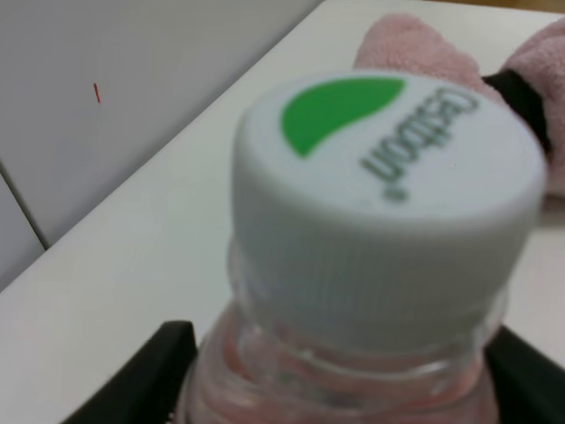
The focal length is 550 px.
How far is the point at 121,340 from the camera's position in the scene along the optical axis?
0.280 metres

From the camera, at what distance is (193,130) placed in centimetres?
43.5

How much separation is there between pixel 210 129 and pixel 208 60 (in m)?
0.070

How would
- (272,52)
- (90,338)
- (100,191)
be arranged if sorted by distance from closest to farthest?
(90,338), (100,191), (272,52)

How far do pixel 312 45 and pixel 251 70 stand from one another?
2.95 inches

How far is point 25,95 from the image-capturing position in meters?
0.316

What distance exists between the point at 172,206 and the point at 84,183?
2.54 inches

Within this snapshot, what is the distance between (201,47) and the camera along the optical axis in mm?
451

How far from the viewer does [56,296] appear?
0.309 meters

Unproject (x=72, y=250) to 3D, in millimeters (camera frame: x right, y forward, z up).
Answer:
(-128, 338, -24)

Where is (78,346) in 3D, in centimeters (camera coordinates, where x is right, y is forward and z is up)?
(-10.3, 28.0, -6.8)

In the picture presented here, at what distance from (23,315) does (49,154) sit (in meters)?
0.103

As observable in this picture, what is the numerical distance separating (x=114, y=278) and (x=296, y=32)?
14.16 inches

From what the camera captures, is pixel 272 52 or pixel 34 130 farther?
pixel 272 52

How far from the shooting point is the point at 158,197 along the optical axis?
37.2cm

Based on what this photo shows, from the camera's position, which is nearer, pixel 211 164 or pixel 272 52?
pixel 211 164

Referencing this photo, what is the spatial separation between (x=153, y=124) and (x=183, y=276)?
15.6 centimetres

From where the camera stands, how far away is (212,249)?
12.90 inches

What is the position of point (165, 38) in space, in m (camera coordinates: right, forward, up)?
(-0.087, 0.410, 0.129)

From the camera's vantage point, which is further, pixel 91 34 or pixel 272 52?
pixel 272 52

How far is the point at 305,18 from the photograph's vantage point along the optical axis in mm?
605

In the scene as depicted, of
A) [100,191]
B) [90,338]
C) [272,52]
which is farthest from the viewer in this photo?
[272,52]

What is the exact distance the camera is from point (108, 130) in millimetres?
384
